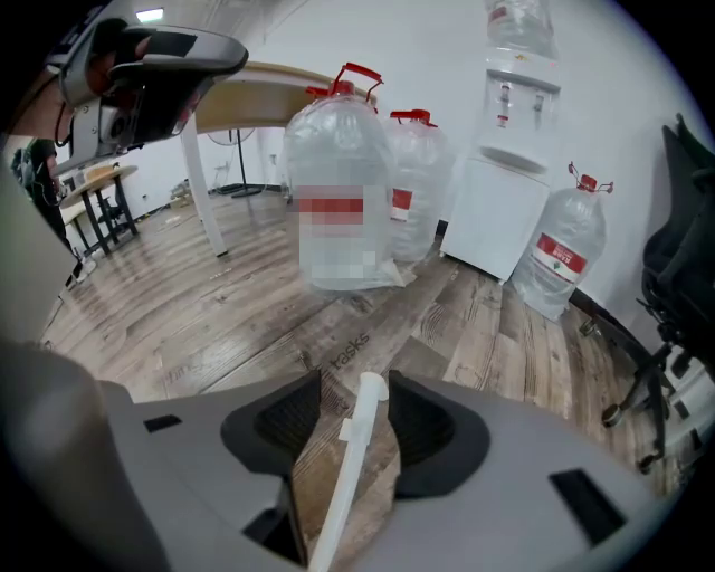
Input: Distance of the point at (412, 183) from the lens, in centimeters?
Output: 42.7 cm
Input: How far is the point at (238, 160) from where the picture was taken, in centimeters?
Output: 202.5 cm
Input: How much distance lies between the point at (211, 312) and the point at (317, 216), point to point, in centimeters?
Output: 36.7 cm
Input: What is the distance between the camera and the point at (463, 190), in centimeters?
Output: 48.2 cm
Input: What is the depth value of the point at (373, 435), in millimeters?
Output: 211 mm
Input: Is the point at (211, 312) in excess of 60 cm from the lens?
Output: No
